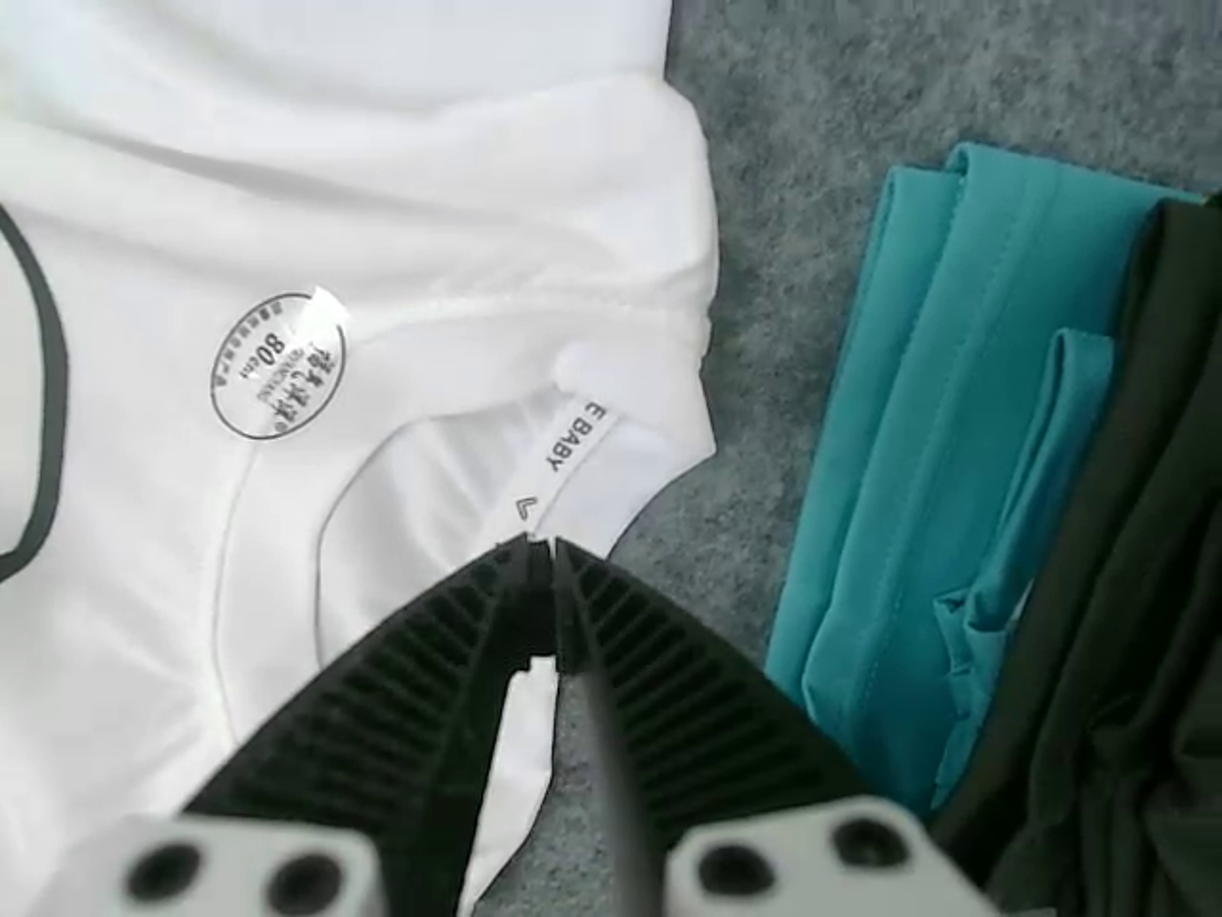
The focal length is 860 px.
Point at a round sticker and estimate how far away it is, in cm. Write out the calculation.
Location: (277, 362)
Opposite edges: (222, 423), (341, 304)
Apparent size = sqrt((341 - 222)^2 + (423 - 304)^2) = 168 px
Real size ≈ 3.4 cm
Distance = focal length * real size / apparent size = 860 * 3.4 / 168 = 17.4 cm
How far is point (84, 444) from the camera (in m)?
0.170
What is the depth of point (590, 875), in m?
0.211
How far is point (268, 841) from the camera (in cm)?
7.4
